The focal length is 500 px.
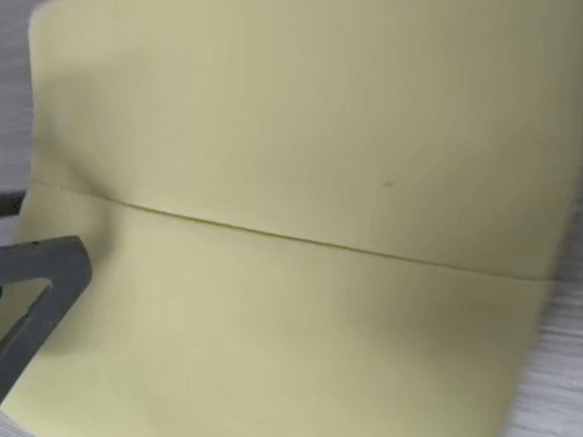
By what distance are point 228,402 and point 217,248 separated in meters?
0.049

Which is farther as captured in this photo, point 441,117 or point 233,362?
point 233,362

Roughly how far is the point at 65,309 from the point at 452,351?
12.6 centimetres

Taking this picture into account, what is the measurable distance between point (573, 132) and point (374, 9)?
59 mm

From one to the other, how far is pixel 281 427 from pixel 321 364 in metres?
0.025

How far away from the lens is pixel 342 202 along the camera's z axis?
0.485 feet

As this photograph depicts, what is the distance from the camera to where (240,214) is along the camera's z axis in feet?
0.528

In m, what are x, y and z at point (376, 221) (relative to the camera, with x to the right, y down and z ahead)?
(0.024, 0.001, 0.145)

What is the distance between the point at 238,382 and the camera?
0.164 metres

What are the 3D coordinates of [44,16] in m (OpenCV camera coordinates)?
(-0.111, -0.085, 0.215)

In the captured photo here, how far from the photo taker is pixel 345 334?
0.150 m

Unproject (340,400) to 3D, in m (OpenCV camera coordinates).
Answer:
(0.014, 0.052, 0.152)

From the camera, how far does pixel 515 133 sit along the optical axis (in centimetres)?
13.0

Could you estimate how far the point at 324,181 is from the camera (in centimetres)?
14.9

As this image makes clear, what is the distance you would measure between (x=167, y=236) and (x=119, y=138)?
42 mm

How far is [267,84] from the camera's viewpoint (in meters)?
0.155

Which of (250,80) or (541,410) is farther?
(250,80)

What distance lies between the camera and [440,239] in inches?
5.48

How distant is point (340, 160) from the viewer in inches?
5.78

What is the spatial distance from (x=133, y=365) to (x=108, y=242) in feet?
0.150
